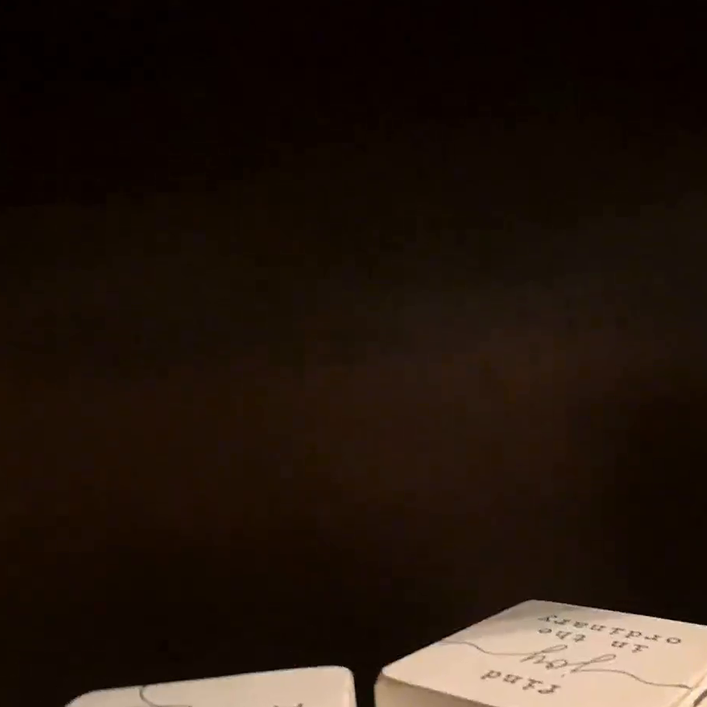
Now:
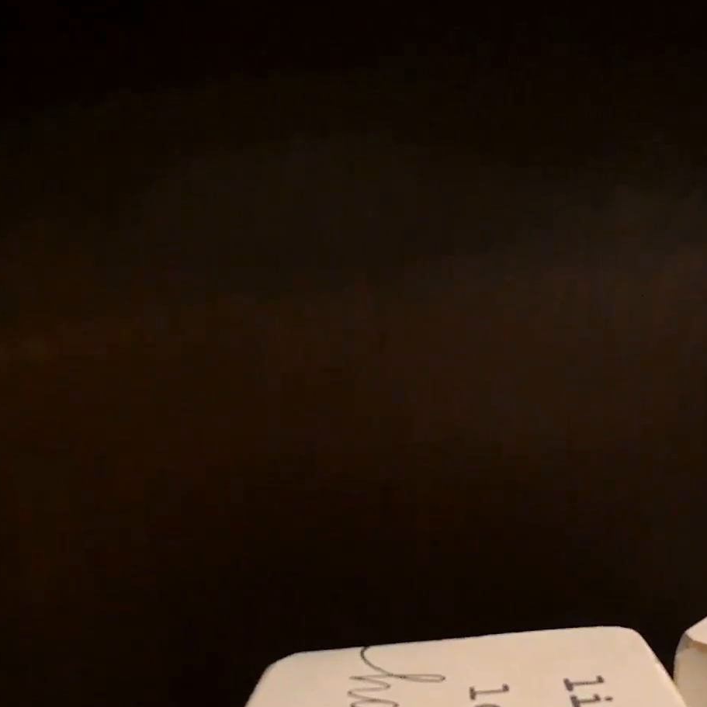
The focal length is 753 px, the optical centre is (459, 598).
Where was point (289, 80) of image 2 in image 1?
[126, 200]
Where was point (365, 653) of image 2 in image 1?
[143, 690]
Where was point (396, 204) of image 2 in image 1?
[220, 306]
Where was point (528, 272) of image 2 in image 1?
[335, 363]
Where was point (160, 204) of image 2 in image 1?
[16, 305]
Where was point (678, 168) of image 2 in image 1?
[463, 273]
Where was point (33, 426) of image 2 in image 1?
out of view
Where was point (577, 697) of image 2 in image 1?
out of view
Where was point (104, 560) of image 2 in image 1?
out of view
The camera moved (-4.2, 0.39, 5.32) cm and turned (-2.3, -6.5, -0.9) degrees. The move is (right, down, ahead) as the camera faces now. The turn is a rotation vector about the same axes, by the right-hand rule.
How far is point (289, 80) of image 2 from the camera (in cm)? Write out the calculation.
Same point in image 1: (126, 200)
Lens distortion: too large to triangulate
Depth by eye ≈ 24.8 cm
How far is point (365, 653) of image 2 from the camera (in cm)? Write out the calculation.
Same point in image 1: (143, 690)
Lens distortion: too large to triangulate
Depth by eye ≈ 14.2 cm
